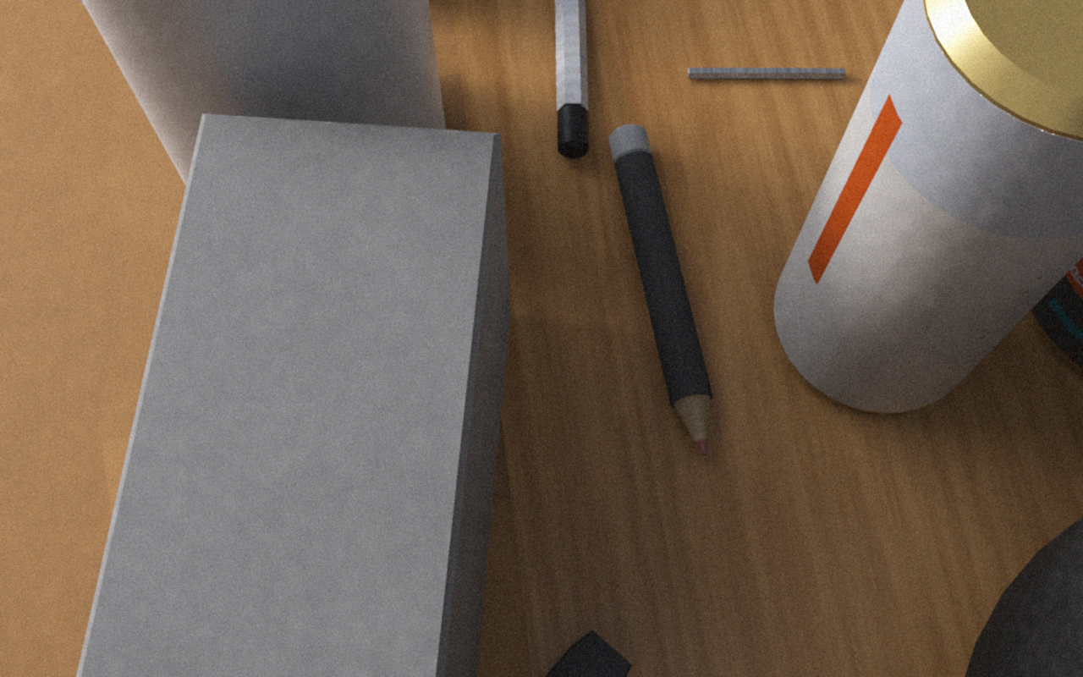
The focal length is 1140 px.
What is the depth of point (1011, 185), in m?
0.187
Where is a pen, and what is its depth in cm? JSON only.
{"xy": [662, 281], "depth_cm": 29.4}
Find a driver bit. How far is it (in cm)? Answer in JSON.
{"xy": [767, 73], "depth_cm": 32.8}
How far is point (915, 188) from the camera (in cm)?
20.4
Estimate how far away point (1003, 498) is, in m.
0.283
